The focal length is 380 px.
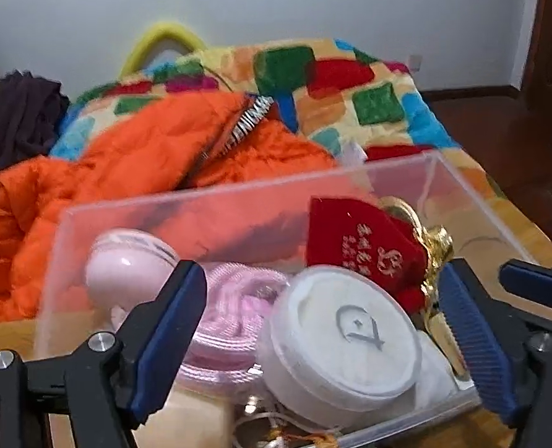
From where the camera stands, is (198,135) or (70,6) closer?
(198,135)

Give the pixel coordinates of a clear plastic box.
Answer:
[256,193]

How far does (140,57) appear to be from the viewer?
1.520m

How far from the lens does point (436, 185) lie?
248mm

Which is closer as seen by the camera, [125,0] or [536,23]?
[125,0]

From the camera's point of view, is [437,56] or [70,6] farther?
[437,56]

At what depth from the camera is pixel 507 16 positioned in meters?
1.770

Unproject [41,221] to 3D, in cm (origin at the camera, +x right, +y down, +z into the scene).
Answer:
(-24.5, 0.7, 34.3)

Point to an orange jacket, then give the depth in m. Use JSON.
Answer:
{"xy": [126, 169], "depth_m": 0.327}

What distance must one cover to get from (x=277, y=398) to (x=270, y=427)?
37mm

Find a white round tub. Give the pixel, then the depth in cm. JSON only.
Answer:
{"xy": [346, 339], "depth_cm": 13.8}

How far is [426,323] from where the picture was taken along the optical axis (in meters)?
0.202

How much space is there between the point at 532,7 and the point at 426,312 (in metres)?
2.505

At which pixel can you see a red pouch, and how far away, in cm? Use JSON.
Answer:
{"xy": [361, 249], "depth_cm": 20.1}

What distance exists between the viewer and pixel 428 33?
5.850 ft

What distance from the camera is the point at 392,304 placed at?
0.538 ft

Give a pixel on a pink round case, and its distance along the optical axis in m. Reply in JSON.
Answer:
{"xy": [126, 262], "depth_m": 0.202}

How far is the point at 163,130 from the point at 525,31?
8.227 feet

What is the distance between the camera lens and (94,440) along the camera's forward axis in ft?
0.162

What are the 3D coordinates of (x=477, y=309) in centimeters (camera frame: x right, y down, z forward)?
(4.8, 2.3, 8.2)

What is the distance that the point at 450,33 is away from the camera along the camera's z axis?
180.1 cm

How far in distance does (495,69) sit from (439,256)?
98.09 inches

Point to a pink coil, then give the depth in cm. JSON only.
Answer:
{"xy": [231, 323], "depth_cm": 15.9}
